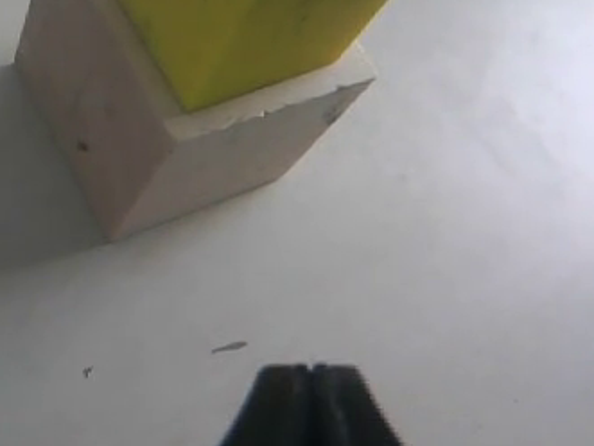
point x=476, y=54 observed depth = 44 centimeters.
the pale whitish largest cube located at x=171, y=137 camera range = 25 centimeters.
point x=440, y=400 depth estimate = 35 centimeters.
point x=410, y=332 depth from viewpoint = 35 centimeters.
viewer distance to point x=343, y=423 = 10 centimeters.
proximity winner point x=505, y=344 vs point x=544, y=22 = Point x=505, y=344.
